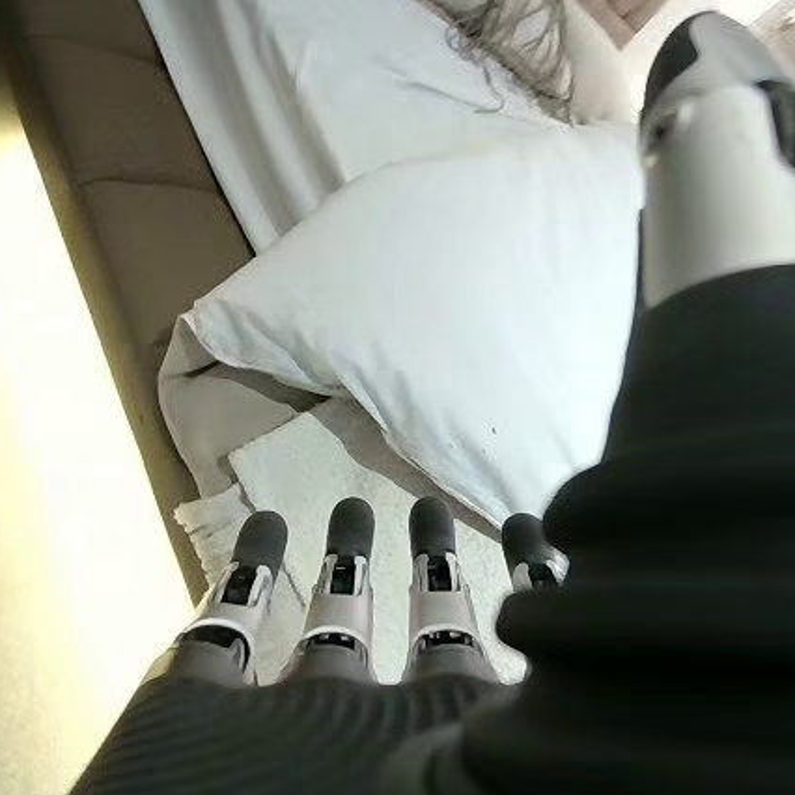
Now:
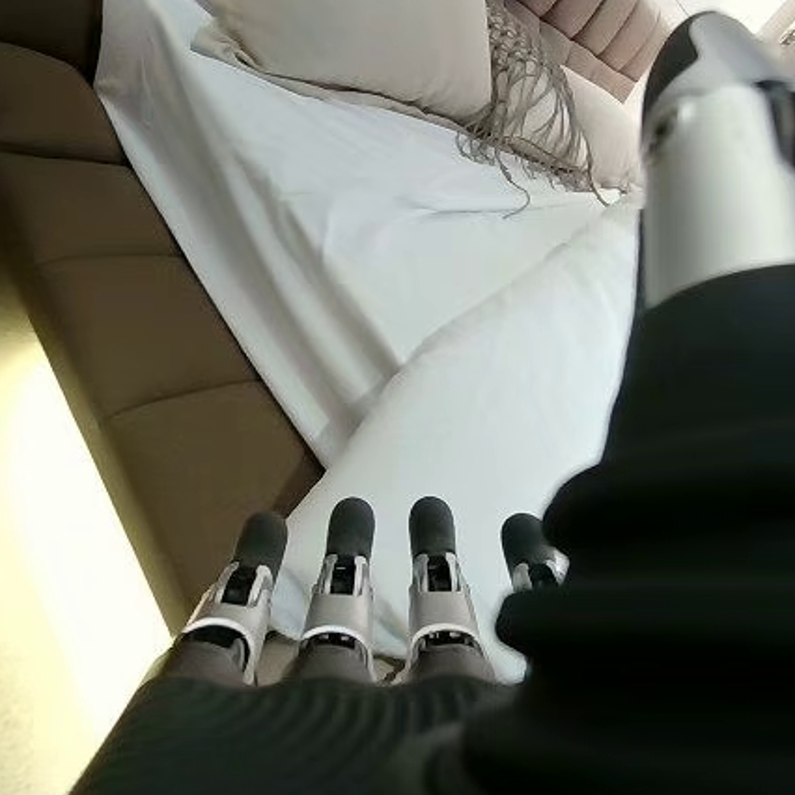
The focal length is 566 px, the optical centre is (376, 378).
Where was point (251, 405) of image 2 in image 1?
[210, 208]
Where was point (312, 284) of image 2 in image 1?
[282, 106]
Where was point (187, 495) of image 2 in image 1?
[143, 260]
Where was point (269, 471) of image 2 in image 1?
[219, 260]
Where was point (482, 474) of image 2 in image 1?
[396, 262]
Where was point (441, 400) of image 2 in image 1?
[375, 204]
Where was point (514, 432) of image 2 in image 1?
[430, 240]
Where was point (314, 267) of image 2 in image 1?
[286, 90]
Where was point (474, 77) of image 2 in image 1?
out of view
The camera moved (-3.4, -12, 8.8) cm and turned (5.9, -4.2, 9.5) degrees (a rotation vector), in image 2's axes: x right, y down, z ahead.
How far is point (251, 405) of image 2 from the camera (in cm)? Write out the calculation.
Match in image 1: (210, 208)
Lens distortion: small
Corrected for the turn = (210, 208) rotated by (-5.9, 4.2, -9.5) degrees = (237, 297)
Disparity in y = 297 - 405 = -108 px
Pixels from centre = 297 - 378 = -81 px
Depth = (focal length * move down - pixels from centre * move ahead) / disparity = (566 * (-12) - (-81) * 8.8) / (-108) = (-6792 - (-712.8)) / (-108) = -6079.2 / (-108) = 56.3 cm
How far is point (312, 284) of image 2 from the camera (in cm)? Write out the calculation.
Match in image 1: (282, 106)
Lens distortion: small
Corrected for the turn = (282, 106) rotated by (-5.9, 4.2, -9.5) degrees = (290, 192)
Disparity in y = 192 - 284 = -92 px
Pixels from centre = 192 - 378 = -186 px
Depth = (focal length * move down - pixels from centre * move ahead) / disparity = (566 * (-12) - (-186) * 8.8) / (-92) = (-6792 - (-1636.8)) / (-92) = -5155.2 / (-92) = 56.0 cm
